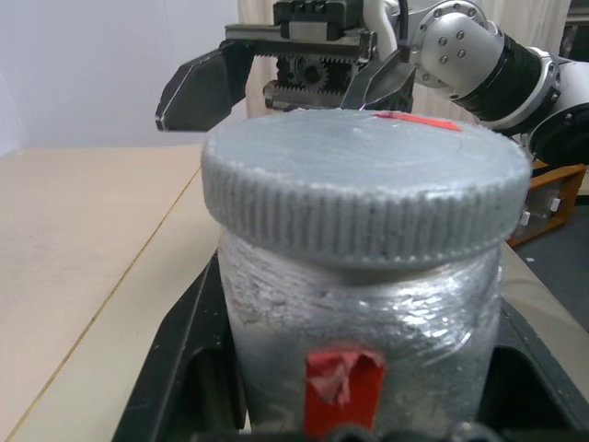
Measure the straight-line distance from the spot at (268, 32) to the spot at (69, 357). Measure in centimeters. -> 24.4 centimeters
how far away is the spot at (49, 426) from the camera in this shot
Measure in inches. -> 8.1 inches
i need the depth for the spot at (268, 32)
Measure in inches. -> 6.4 inches
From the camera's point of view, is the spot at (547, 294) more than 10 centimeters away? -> yes
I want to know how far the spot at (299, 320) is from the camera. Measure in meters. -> 0.056 meters
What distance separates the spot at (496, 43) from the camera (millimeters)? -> 233 millimeters
